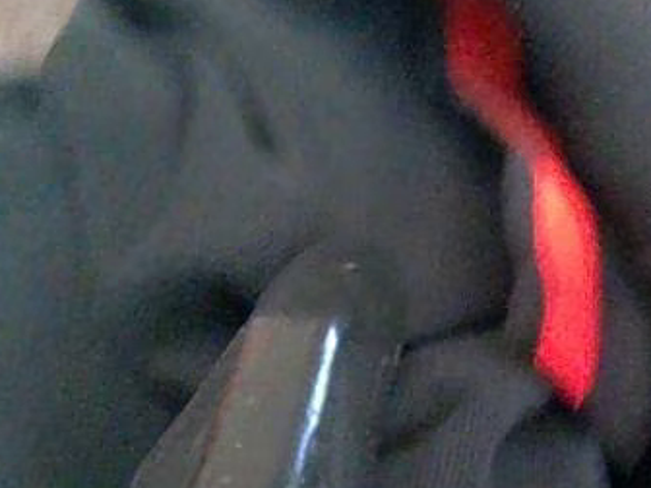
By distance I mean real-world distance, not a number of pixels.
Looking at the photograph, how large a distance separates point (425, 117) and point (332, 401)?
0.174 ft

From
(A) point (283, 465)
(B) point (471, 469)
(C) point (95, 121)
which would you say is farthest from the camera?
(C) point (95, 121)

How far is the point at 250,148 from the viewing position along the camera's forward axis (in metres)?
0.106

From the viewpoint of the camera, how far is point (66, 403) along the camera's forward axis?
0.099 meters

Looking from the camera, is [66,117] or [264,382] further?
[66,117]

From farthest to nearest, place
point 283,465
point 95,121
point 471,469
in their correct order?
point 95,121
point 471,469
point 283,465

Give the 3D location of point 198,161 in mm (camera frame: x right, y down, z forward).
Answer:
(-16, -10, 105)

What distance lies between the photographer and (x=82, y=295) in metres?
0.102

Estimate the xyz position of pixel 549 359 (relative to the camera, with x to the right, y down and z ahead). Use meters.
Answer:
(0.029, 0.015, 0.098)

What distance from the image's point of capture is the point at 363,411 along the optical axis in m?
0.075

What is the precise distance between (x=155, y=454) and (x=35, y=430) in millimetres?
35

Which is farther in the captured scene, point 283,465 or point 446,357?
point 446,357

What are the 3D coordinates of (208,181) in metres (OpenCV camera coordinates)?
(-0.015, -0.008, 0.104)

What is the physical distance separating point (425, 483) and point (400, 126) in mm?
48

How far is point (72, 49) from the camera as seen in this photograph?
0.396 feet

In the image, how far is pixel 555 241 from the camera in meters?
0.103

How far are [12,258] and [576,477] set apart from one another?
0.254ft

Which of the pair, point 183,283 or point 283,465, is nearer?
point 283,465

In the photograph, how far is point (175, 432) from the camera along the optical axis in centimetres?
6.8

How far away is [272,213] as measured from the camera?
102 mm

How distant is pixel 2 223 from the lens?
0.108 metres

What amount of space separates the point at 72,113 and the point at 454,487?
0.235 feet
